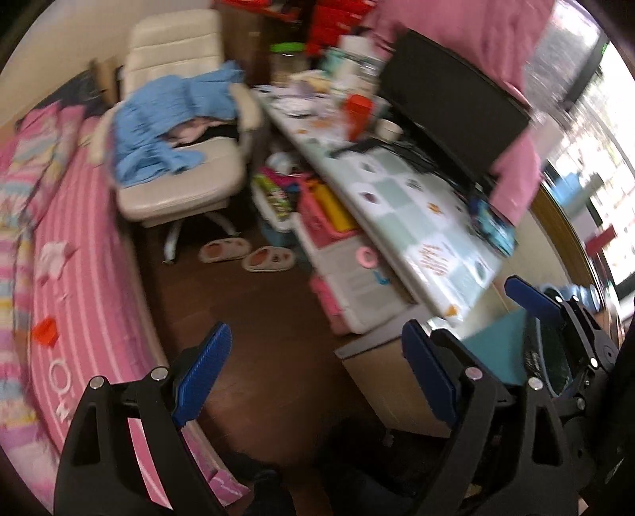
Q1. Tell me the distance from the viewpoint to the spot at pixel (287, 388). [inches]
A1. 36.9 in

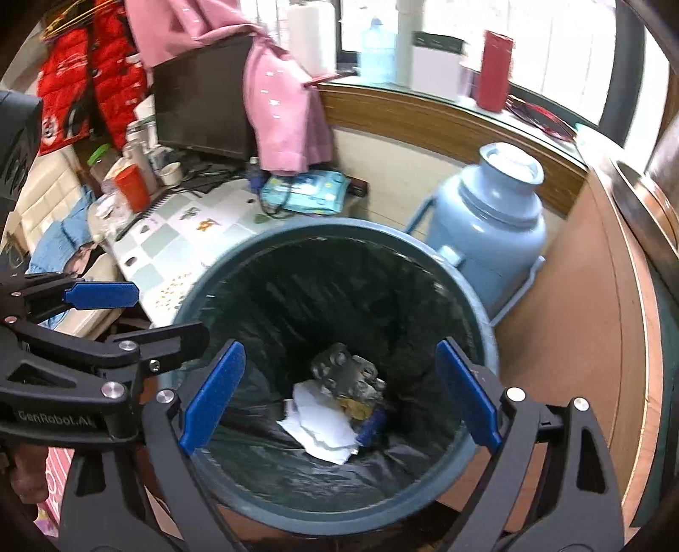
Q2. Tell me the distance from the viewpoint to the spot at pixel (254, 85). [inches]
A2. 15.6 in

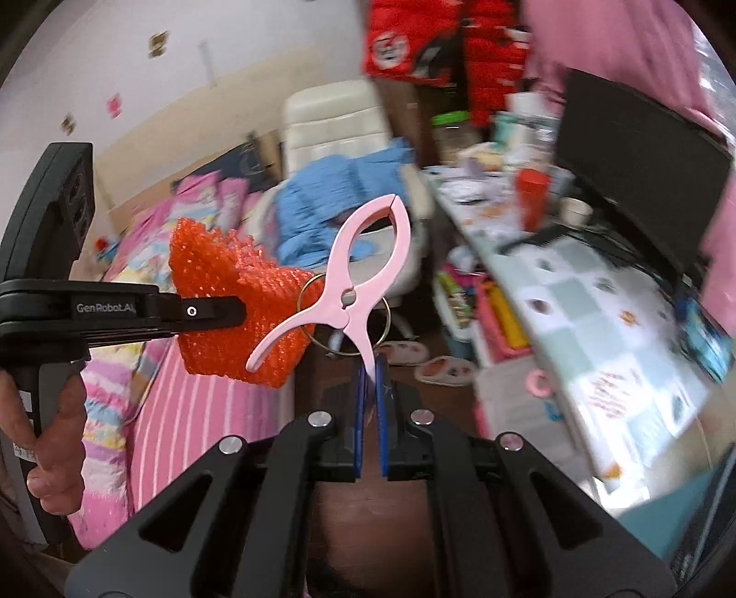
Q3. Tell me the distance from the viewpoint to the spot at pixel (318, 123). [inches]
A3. 43.3 in

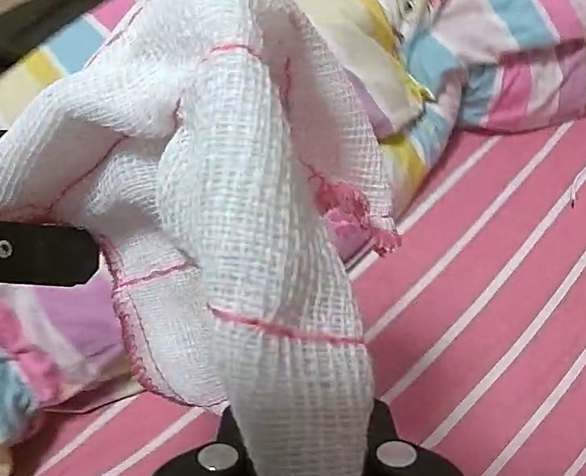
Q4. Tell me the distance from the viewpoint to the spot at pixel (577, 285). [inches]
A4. 18.4 in

